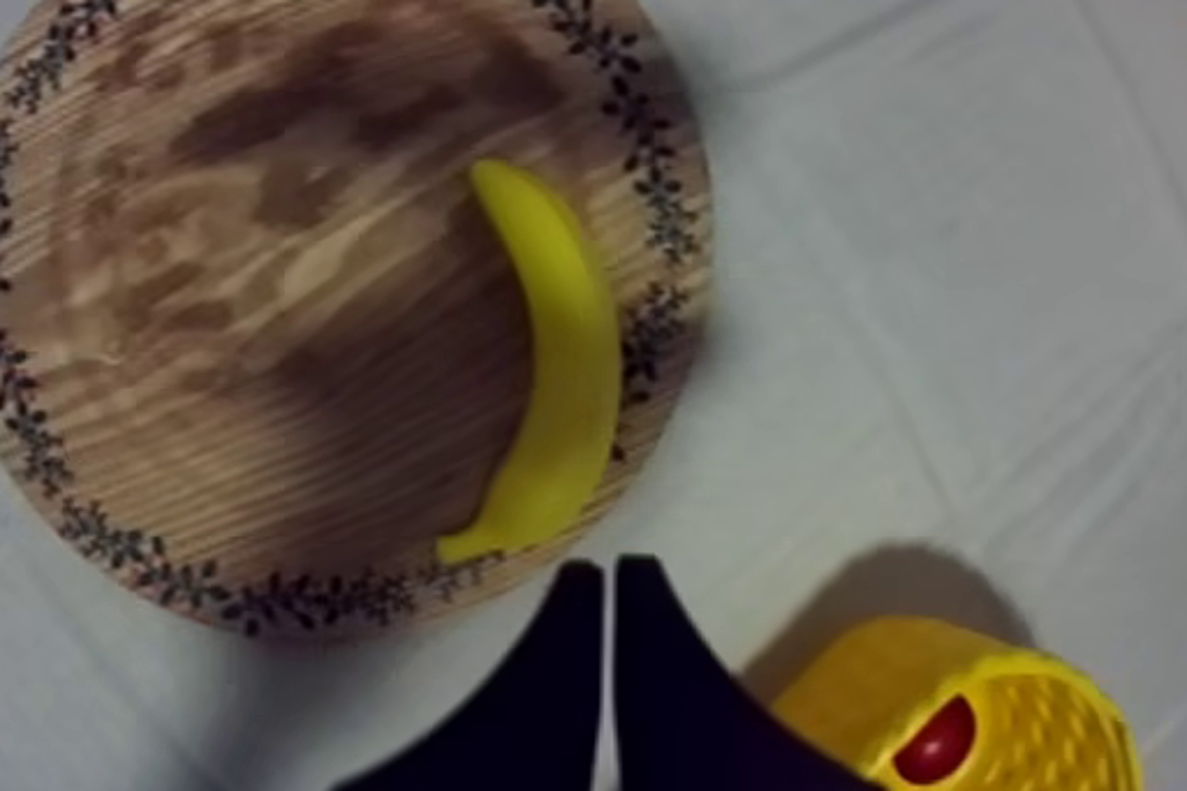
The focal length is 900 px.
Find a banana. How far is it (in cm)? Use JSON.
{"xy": [544, 484], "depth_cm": 30.6}
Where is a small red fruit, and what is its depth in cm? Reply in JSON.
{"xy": [933, 755], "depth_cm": 35.6}
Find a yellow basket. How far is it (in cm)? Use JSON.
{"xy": [1051, 764], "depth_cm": 37.0}
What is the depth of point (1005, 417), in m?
0.390
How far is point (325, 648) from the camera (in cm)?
32.7
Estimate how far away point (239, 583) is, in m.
0.311
